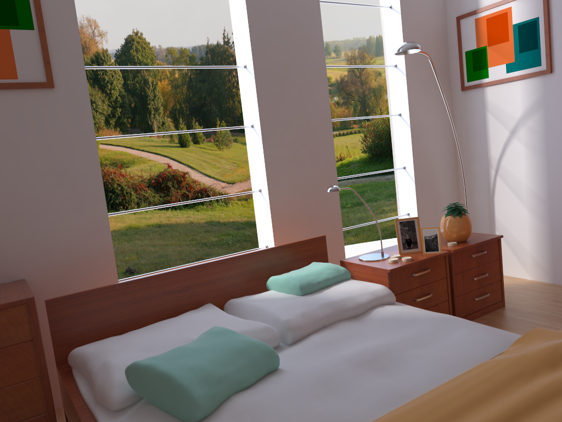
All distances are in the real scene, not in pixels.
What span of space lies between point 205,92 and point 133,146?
0.88m

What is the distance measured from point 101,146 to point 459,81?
299 cm

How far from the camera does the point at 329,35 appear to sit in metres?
5.07

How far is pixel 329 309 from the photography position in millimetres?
2029

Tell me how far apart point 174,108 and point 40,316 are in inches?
111

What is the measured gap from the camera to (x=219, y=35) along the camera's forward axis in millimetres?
4744

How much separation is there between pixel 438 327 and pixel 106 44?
375 cm

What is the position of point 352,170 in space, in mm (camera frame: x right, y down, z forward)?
(768, -436, 5258)

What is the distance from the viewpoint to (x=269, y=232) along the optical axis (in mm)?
2842

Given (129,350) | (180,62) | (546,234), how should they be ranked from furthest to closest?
(180,62) > (546,234) > (129,350)

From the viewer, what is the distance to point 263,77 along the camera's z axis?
8.99 feet

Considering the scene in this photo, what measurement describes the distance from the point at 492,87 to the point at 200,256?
2.97 metres

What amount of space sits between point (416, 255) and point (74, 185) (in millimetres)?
1726

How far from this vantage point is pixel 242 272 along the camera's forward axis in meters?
2.43

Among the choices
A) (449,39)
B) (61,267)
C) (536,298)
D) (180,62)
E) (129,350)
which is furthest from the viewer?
(180,62)

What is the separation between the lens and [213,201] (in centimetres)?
482

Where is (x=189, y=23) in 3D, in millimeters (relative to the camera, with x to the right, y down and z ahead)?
(-873, -1779, 4620)

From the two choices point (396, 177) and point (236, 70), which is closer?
point (396, 177)

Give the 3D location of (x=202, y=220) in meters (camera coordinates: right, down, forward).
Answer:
(-0.77, 0.09, 4.79)

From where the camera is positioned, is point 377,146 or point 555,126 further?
point 377,146

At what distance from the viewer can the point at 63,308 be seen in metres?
2.00

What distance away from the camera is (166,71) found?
455cm

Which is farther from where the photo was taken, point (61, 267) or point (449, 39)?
point (449, 39)
